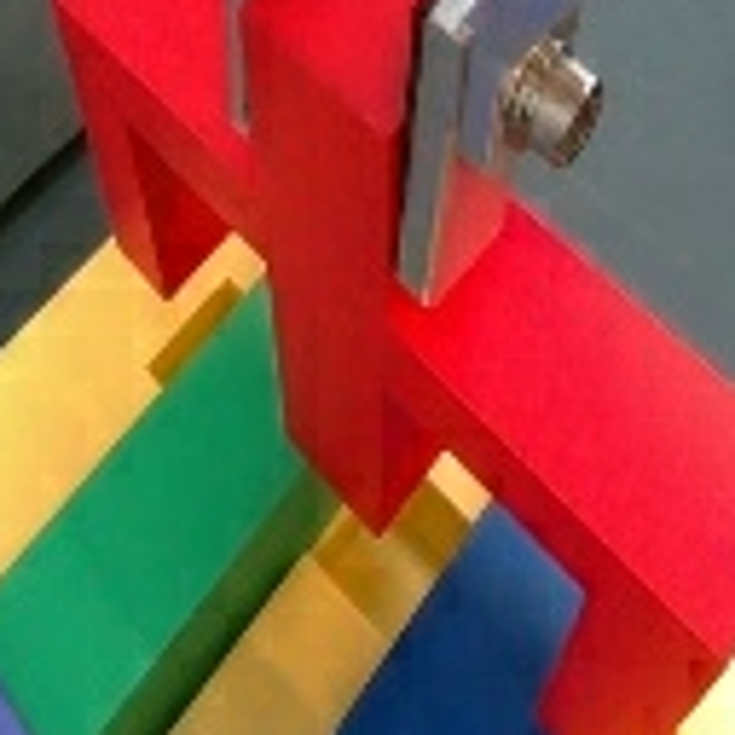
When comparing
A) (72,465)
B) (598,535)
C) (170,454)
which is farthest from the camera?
(72,465)

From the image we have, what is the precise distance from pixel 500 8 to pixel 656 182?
0.875ft

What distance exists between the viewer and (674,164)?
362 millimetres

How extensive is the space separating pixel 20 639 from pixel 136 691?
0.027 metres

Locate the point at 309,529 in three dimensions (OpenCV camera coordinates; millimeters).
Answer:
(-15, 31, 236)

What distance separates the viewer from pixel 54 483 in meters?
0.240

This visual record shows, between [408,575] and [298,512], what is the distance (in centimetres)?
4.4

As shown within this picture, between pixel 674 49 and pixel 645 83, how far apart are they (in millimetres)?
21

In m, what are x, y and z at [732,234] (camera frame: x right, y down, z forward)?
(0.136, -0.038, 0.348)

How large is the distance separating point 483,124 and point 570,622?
11.0cm

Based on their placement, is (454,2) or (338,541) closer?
(454,2)

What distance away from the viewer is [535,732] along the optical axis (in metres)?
0.189

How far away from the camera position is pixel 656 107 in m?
0.374

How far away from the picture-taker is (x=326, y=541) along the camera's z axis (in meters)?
0.246

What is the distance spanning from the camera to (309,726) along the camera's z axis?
0.708ft

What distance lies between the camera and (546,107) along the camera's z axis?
0.361 ft

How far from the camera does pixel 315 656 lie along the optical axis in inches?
8.77

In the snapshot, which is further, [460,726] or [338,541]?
[338,541]

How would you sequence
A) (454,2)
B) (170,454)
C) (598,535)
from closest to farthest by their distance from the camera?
(454,2), (598,535), (170,454)

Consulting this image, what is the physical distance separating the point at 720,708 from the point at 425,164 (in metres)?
0.148

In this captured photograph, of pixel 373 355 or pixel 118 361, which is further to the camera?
pixel 118 361

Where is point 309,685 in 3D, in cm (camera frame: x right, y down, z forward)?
(-1.4, 5.8, 22.0)

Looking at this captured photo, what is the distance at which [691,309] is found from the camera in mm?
333
